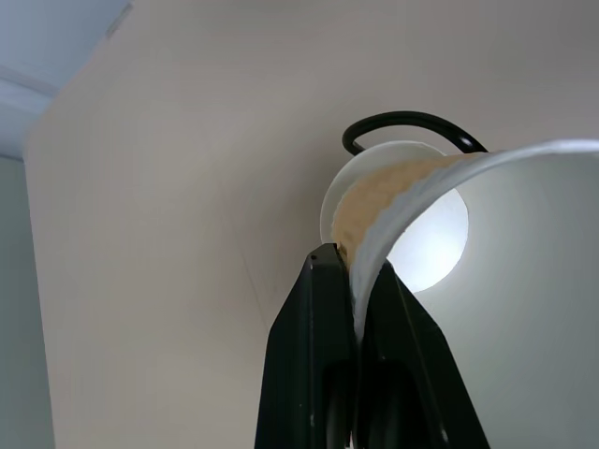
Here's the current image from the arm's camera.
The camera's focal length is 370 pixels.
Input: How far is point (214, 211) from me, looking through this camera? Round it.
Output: 38 cm from the camera.
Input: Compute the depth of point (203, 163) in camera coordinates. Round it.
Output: 40 cm.
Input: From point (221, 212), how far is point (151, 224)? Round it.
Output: Around 11 cm, point to point.
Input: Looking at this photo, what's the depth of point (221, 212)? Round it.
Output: Around 38 cm.
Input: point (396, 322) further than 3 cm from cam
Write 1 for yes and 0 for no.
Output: 1
